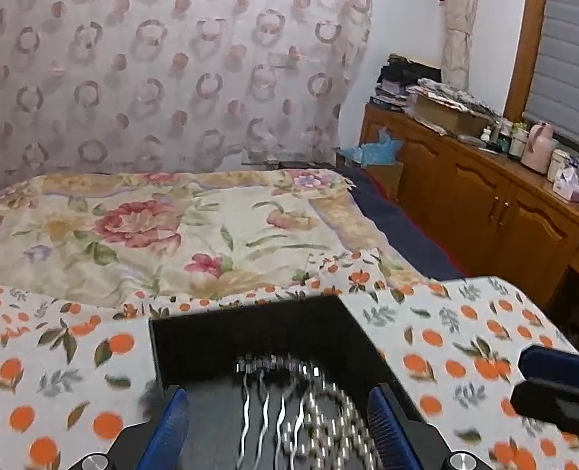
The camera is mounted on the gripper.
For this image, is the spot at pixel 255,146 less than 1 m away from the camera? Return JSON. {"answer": false}
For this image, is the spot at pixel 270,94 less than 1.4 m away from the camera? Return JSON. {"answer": false}
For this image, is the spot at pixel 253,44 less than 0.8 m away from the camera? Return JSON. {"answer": false}
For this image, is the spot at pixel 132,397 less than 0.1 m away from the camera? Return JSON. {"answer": false}
